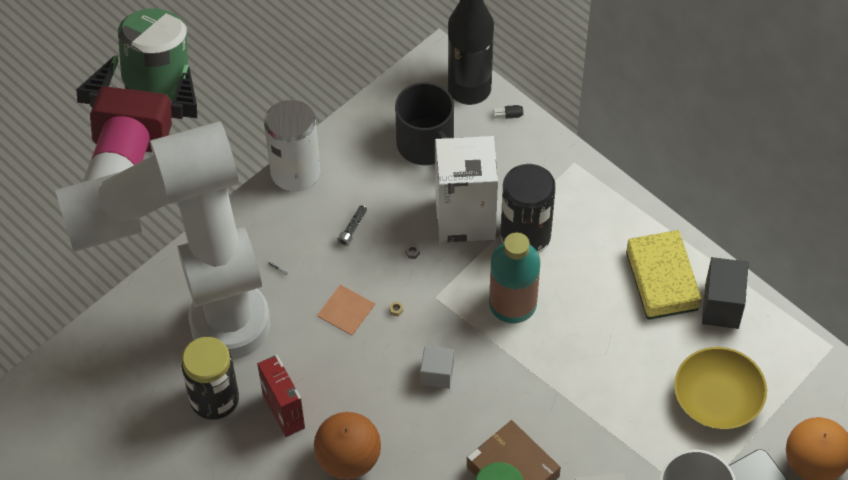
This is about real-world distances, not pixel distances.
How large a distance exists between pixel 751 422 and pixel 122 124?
846 mm

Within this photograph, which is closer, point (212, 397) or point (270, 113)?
point (212, 397)

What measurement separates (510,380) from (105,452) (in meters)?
0.503

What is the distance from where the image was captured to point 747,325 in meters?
2.392

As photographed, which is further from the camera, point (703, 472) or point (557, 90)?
point (557, 90)

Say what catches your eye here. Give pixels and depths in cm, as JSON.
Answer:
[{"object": "tile", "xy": [346, 310], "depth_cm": 240.6}, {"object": "jar", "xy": [152, 51], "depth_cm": 236.7}]

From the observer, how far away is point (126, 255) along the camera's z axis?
3237 millimetres

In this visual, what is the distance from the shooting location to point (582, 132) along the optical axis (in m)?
3.291

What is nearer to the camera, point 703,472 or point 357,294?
point 703,472

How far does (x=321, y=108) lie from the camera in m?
3.398

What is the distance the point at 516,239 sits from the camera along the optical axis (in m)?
2.295

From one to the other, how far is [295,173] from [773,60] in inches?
29.29

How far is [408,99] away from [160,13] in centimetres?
34.5

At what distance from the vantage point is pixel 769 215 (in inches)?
118.54

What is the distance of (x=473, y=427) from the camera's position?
2.320 m

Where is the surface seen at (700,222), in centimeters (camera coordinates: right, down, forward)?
(46.4, -2.9, 318.6)

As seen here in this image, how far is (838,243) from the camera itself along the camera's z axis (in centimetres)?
291.4

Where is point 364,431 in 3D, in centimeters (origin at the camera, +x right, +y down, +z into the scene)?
(-7.0, 22.6, 224.1)
